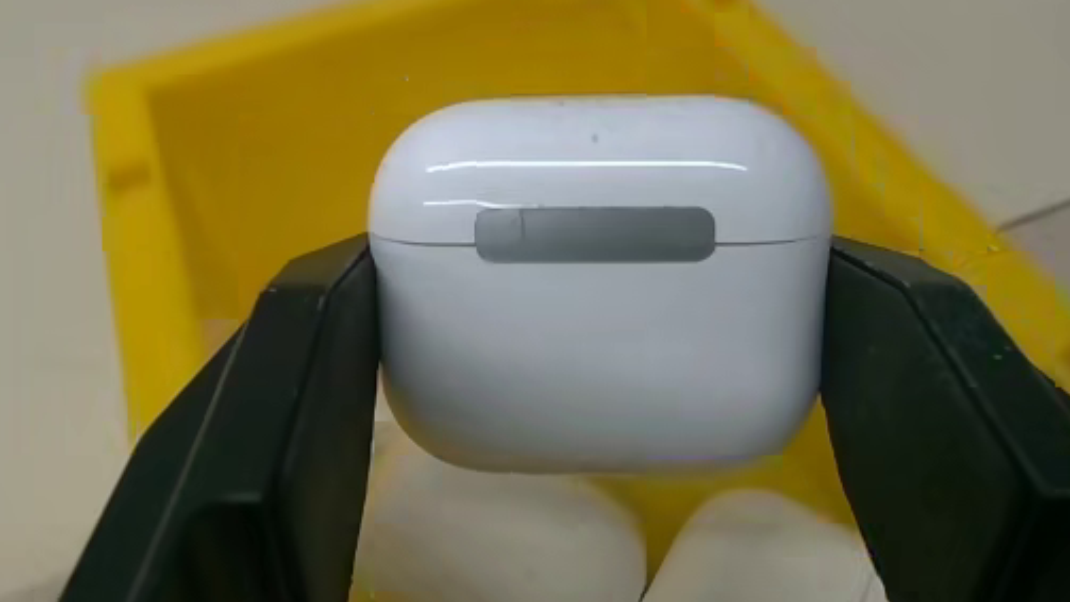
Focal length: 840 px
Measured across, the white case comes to 46 millimeters.
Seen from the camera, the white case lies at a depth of 85 millimeters.
